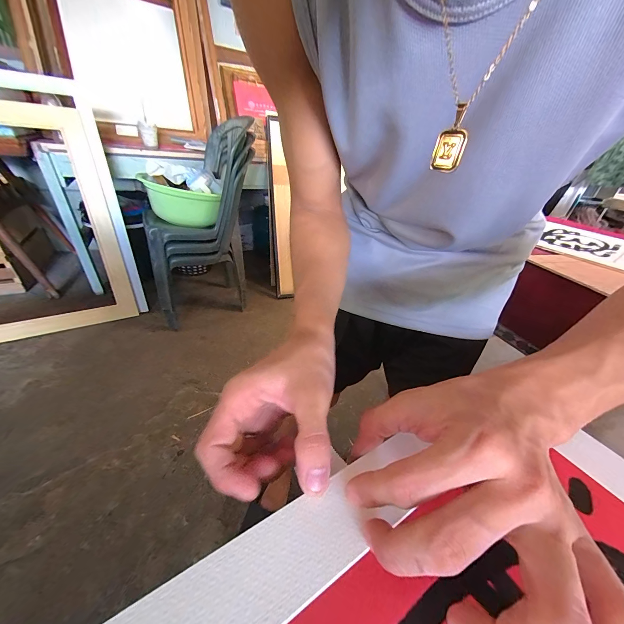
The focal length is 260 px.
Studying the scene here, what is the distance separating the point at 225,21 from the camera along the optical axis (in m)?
1.58

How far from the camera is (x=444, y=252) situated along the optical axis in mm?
358

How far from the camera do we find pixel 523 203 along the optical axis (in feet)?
0.69

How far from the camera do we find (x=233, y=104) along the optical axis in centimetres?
166.4

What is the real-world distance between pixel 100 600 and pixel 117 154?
65.30 inches

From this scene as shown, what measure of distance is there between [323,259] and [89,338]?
5.249 feet

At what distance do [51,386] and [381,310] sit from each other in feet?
4.74

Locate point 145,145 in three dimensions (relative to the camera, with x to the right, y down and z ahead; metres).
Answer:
(-0.813, -0.815, 1.292)

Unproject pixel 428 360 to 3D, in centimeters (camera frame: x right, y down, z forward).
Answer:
(19.2, 8.0, 43.5)

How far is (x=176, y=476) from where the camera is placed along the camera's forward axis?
32.41 inches

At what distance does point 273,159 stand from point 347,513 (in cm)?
163.6

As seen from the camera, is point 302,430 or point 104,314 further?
point 104,314

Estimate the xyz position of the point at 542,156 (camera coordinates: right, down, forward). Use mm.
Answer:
(152, -103, 175)

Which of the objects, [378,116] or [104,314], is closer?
[378,116]

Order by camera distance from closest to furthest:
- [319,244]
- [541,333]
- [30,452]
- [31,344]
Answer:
1. [319,244]
2. [541,333]
3. [30,452]
4. [31,344]

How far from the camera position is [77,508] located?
2.448 ft

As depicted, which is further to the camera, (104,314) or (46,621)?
(104,314)

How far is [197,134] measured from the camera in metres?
1.54

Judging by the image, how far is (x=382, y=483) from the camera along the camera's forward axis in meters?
0.13

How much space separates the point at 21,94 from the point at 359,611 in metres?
1.77

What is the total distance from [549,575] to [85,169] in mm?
1615

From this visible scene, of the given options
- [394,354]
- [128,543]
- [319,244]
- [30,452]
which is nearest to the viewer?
[319,244]

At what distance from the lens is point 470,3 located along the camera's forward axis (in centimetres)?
12.9
